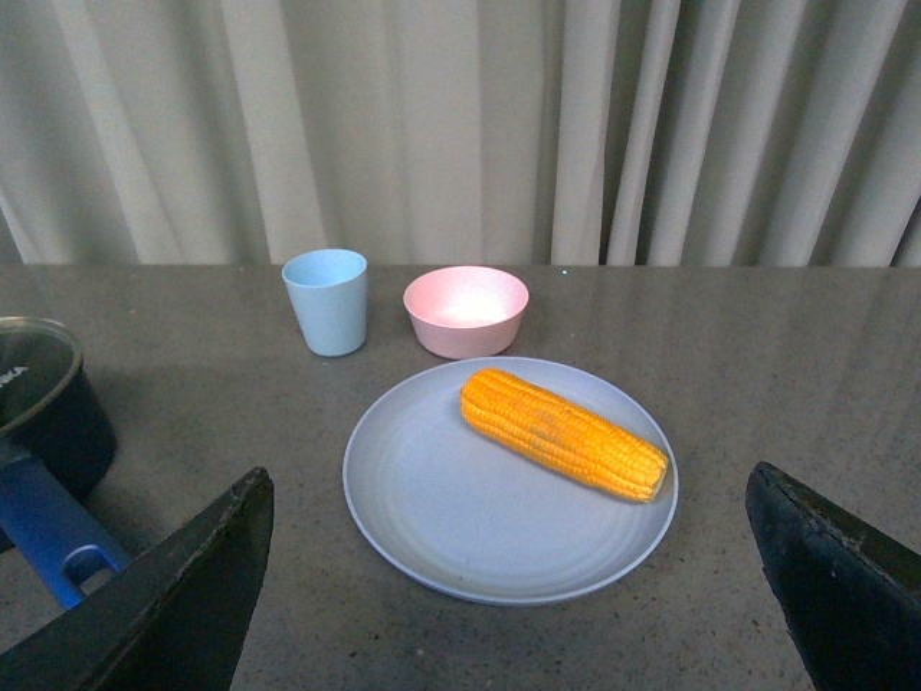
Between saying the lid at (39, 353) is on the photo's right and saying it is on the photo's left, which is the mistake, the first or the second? the first
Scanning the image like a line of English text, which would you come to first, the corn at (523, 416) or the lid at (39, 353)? the lid
